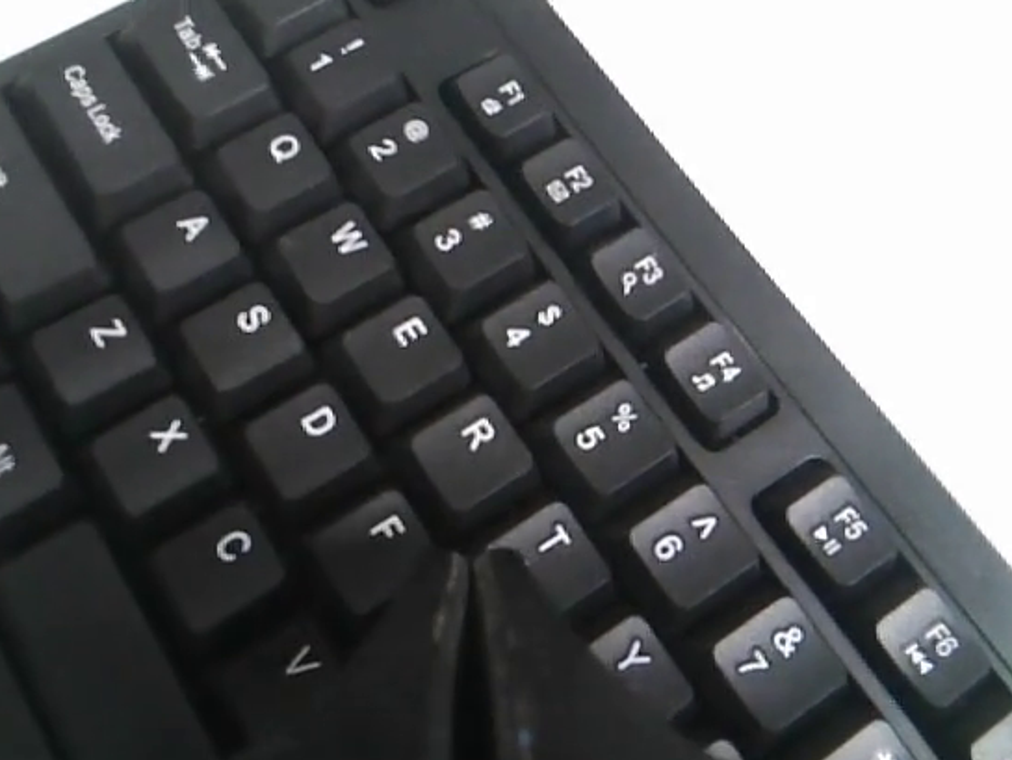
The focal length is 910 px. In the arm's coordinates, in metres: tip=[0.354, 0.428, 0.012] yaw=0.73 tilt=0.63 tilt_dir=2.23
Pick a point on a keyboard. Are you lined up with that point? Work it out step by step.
Keyboard: at (262, 301)
Where the gripper would land, going straight down: (467, 667)
Error right in the picture ≈ -0.031 m
Error up in the picture ≈ 0.052 m
Picture right, in the arm's axes = (cos(yaw), sin(yaw)) = (cos(0.73), sin(0.73)) = (0.745, 0.667)
Picture up, in the arm's axes = (-sin(yaw), cos(yaw)) = (-0.667, 0.745)
Move = error right × picture right + error up × picture up = -0.031 × (0.745, 0.667) + 0.052 × (-0.667, 0.745) = (-0.058, 0.018) m
Target = tip + move = (0.354, 0.428) + (-0.058, 0.018) = (0.296, 0.446) m
Distance to move = √((-0.058)² + 0.018²) = 0.061 m
Lined up (within 0.02 m)? 0.061 ≥ 0.02, so no
